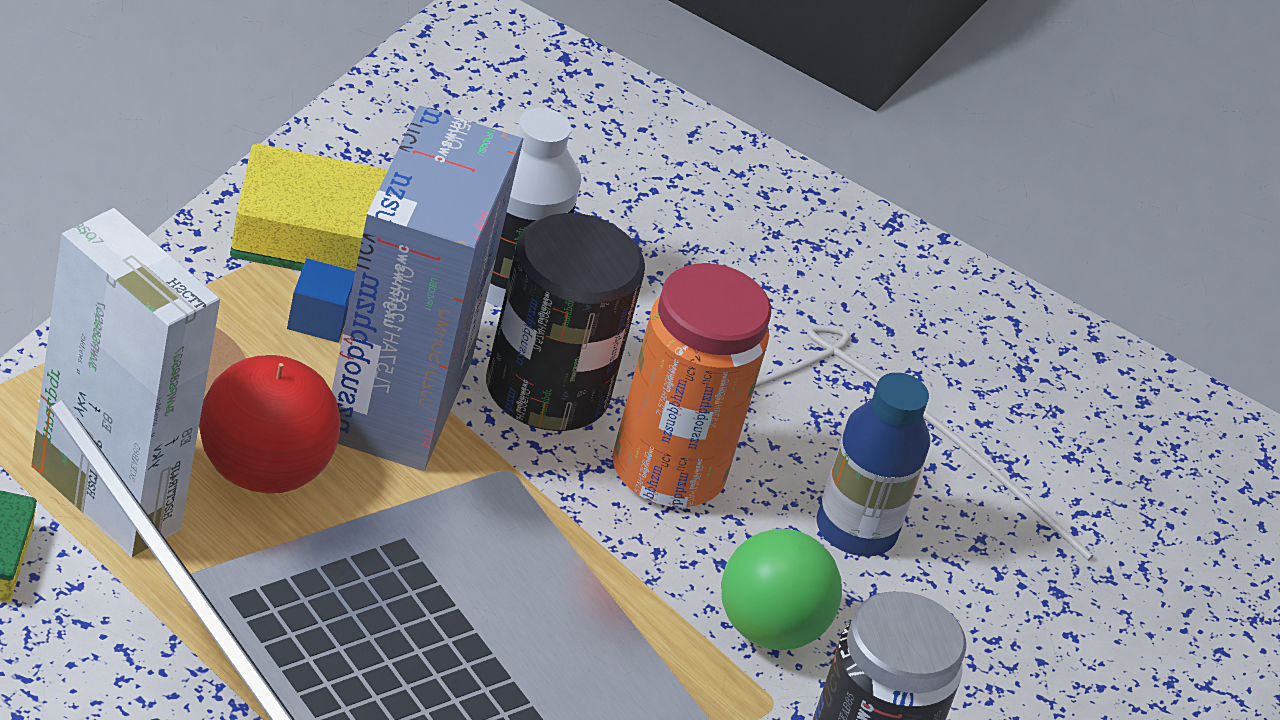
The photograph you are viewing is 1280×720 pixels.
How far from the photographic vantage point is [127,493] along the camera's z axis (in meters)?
1.92

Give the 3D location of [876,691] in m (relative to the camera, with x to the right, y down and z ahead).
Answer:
(0.121, 0.170, 2.021)

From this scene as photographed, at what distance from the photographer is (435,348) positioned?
85.23 inches

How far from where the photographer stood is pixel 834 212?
8.085 feet

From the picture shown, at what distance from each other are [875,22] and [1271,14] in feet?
1.64

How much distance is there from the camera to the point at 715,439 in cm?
220.7

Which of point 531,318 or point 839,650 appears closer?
point 839,650

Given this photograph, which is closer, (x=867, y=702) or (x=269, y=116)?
(x=867, y=702)

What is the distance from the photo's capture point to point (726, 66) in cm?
361.7

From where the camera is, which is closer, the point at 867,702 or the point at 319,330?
the point at 867,702

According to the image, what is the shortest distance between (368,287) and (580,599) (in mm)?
207

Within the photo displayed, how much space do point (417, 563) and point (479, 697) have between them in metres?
0.10

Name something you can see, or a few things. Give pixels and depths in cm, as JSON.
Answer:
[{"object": "jar", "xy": [692, 385], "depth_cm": 217.5}]

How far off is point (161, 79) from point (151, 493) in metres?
1.38

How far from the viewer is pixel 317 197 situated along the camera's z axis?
2.32 metres

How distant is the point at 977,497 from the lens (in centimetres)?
230.3

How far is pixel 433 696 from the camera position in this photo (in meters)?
2.09

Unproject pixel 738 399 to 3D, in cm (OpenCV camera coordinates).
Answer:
(5.5, 2.2, 219.3)
